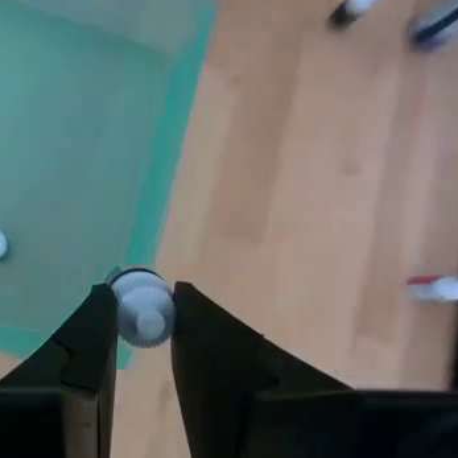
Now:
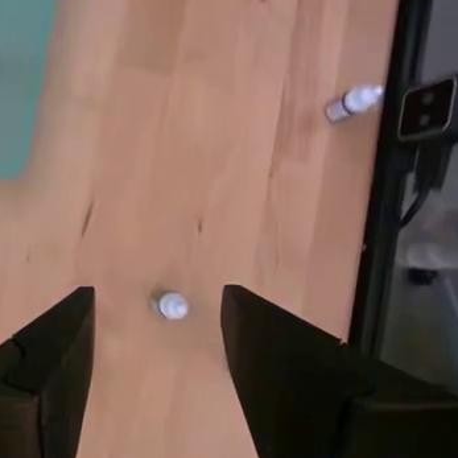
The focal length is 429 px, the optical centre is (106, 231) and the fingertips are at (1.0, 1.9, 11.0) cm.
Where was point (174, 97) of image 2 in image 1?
[261, 269]
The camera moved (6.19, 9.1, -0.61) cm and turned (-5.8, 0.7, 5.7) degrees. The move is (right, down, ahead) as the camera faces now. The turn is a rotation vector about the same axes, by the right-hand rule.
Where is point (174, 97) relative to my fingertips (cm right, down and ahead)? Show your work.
Same point in image 1: (261, 269)
Lens distortion: small
With the camera's turn undone = (261, 269) rotated by (5.8, -0.7, -5.7) degrees = (256, 210)
Disparity in y = 210 − 97 = 113 px
Pixels from centre = 210 − 231 = -21 px
Depth = (focal length × move down − pixels from centre × move ahead) ÷ disparity = (429 × 9.1 − (-21) × (-0.61)) ÷ 113 = (3903.9 − 12.81) ÷ 113 = 3891.09 ÷ 113 = 34.4 cm
Right of the camera = (x − centre x) × depth ÷ focal length = (174 − 106) × 34.4 ÷ 429 = 5.5 cm
Down from the camera = (y − centre y) × depth ÷ focal length = (97 − 231) × 34.4 ÷ 429 = -10.7 cm
From the fingertips = (right, down, depth) − fingertips = (5.5, -10.7, 34.4) − (1.0, 1.9, 11.0) = (4.5, -12.6, 23.4) cm
Would closing now pinch that exact spot? no
